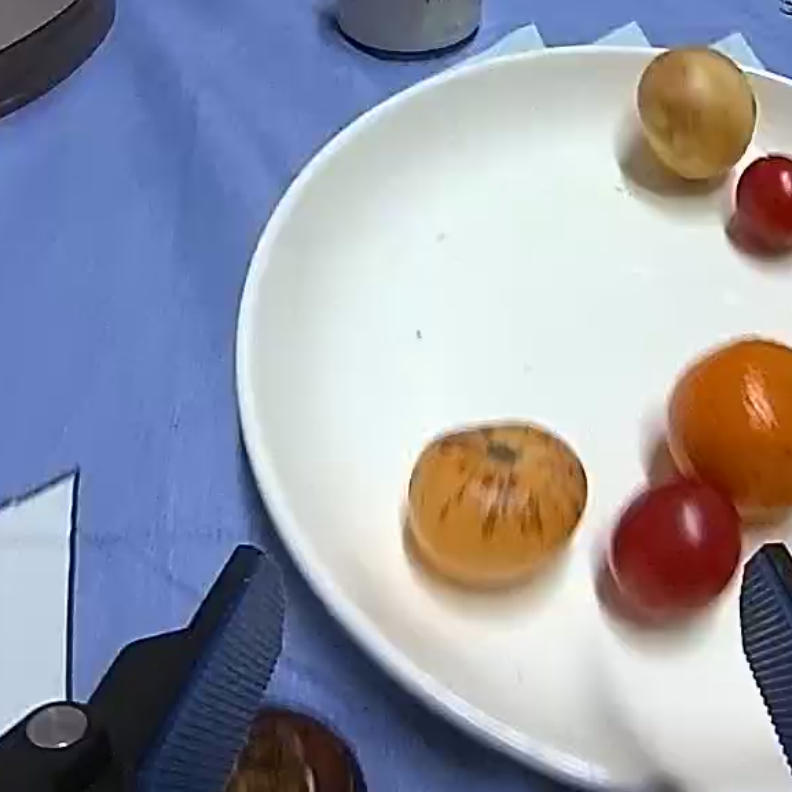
1. Dragging the pale round fruit at x=697, y=98 to the left in the image: away from the centre or toward the centre?
Toward the centre
2. To shove the pale round fruit at x=697, y=98 toward the middle of the image, which side of it do you press on, left or right?
Right
